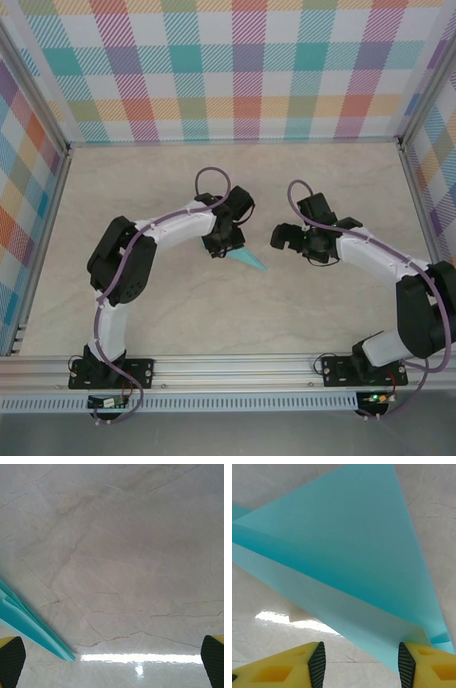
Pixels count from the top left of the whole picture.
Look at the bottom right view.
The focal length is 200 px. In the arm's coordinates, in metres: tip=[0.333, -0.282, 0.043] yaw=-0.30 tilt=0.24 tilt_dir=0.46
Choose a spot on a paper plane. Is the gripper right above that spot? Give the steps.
Paper plane: pixel (353, 570)
Spot straight below the gripper: (353, 626)
Error right in the image ≈ -0.001 m
Error up in the image ≈ 0.033 m
Image right, in the arm's axes = (cos(yaw), sin(yaw)) = (cos(-0.30), sin(-0.30)) = (0.955, -0.296)
Image up, in the arm's axes = (-sin(yaw), cos(yaw)) = (0.296, 0.955)
Move = error right * image right + error up * image up = -0.001 * (0.955, -0.296) + 0.033 * (0.296, 0.955) = (0.009, 0.032) m
Target = tip + move = (0.333, -0.282) + (0.009, 0.032) = (0.342, -0.250) m
Distance to move = sqrt(0.009^2 + 0.032^2) = 0.033 m
Lined up (within 0.02 m)? 0.033 >= 0.02, so no
